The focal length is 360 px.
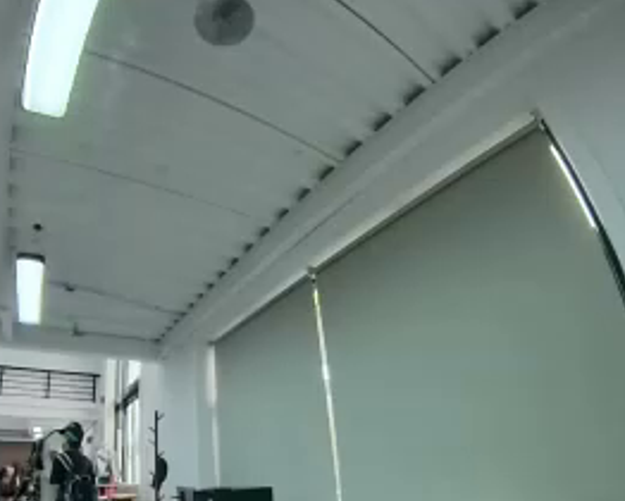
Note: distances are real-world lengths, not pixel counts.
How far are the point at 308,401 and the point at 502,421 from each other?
1351 millimetres

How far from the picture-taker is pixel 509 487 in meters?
1.22

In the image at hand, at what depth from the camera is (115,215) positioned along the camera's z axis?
2.33 meters

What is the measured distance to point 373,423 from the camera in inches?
74.21

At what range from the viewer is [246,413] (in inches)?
114.40

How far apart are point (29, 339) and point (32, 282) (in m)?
1.83

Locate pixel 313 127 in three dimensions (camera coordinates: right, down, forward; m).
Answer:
(0.013, -0.691, 2.072)

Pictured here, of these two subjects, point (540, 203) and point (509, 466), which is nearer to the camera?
point (509, 466)

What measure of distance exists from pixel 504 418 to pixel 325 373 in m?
1.22

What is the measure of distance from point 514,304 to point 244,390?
2.40 metres

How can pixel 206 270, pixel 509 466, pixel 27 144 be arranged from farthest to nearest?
1. pixel 206 270
2. pixel 27 144
3. pixel 509 466

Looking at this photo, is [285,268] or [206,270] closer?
[285,268]

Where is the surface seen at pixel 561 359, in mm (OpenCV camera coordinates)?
(1033, 381, 1293)

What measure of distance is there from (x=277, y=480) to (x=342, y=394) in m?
0.96

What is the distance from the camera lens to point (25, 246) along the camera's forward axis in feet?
7.70

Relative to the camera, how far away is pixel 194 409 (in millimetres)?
3302

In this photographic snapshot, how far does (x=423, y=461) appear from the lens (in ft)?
5.14

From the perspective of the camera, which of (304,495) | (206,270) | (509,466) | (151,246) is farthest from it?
(206,270)

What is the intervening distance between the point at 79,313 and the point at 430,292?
3.52 meters

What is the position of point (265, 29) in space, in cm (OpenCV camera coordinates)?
(-18.1, -98.6, 155.8)

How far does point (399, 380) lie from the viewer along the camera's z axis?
185.7 cm

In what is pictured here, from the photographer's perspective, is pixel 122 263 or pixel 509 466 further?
pixel 122 263

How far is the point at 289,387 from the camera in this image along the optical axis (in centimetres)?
255.9
